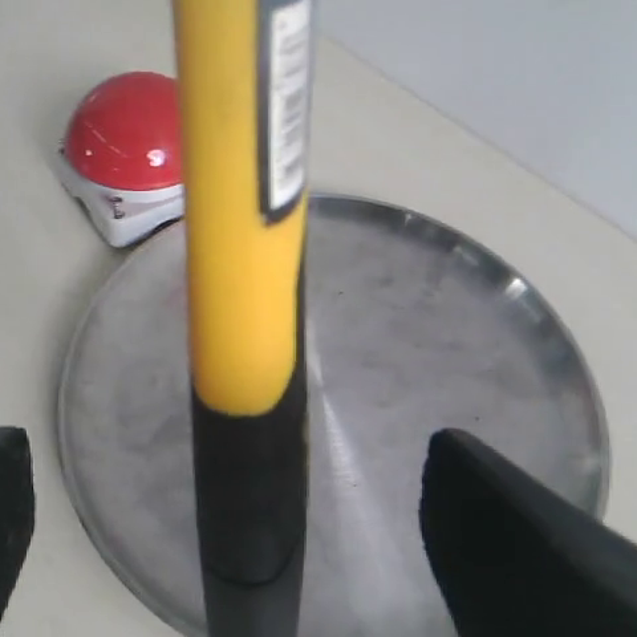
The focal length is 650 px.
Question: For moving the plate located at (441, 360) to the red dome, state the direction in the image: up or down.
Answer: up

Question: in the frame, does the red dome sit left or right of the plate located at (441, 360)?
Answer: left

